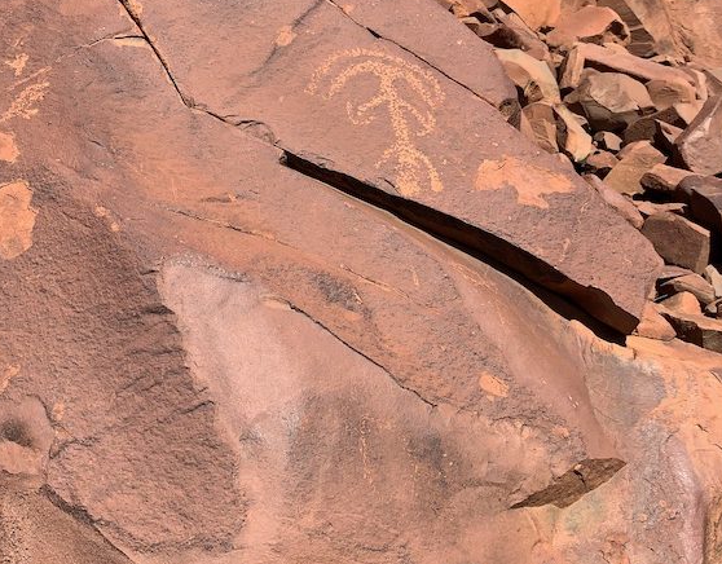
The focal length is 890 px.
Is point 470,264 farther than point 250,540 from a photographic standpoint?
Yes

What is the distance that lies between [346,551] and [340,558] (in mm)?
16

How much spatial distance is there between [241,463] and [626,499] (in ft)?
3.20

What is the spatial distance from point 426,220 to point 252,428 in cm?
87

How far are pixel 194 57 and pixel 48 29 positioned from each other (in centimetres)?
38

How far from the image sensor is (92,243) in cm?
192

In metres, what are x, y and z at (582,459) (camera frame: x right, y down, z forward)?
(0.51, 0.41, 2.04)

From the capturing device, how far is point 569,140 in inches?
173

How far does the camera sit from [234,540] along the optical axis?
1.65 meters

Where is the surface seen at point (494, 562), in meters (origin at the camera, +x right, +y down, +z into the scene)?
(0.28, 0.60, 1.87)

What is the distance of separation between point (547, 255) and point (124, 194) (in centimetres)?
109

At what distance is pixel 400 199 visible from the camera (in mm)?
2324

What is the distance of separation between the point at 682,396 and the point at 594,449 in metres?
0.39

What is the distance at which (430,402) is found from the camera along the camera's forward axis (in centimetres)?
191

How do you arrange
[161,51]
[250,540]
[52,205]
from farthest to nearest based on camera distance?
1. [161,51]
2. [52,205]
3. [250,540]

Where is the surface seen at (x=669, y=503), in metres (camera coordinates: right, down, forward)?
(0.74, 0.53, 2.11)

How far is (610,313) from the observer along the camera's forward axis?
95.3 inches

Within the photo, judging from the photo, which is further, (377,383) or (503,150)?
(503,150)

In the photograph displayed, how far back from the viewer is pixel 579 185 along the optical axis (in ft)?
8.24

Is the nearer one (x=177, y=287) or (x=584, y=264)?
(x=177, y=287)

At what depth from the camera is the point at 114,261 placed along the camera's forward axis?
188 cm

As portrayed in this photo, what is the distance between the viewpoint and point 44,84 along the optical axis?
7.32 feet

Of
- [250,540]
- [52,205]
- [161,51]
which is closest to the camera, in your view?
[250,540]
